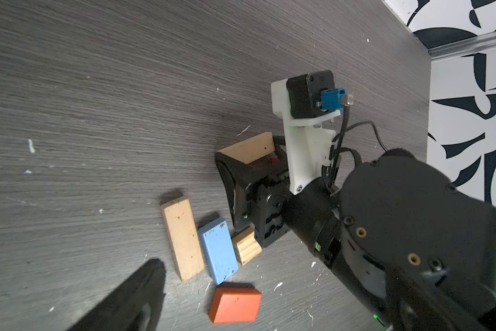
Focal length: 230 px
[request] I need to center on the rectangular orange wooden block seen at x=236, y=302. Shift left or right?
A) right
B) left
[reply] B) left
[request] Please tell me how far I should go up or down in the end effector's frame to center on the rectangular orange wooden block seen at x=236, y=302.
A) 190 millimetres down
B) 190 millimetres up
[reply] A) 190 millimetres down
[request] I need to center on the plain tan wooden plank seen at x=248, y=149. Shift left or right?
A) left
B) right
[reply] A) left
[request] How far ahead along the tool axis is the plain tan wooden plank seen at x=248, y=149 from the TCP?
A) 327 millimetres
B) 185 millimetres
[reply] B) 185 millimetres
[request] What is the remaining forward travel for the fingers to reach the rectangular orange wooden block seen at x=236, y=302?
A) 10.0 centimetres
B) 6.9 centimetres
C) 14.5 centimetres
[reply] A) 10.0 centimetres
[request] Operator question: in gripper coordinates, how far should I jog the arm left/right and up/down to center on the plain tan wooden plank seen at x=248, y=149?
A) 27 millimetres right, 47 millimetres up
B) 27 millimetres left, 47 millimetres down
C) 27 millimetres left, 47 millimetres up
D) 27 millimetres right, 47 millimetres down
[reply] B) 27 millimetres left, 47 millimetres down
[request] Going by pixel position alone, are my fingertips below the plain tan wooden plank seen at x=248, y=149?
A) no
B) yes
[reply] B) yes
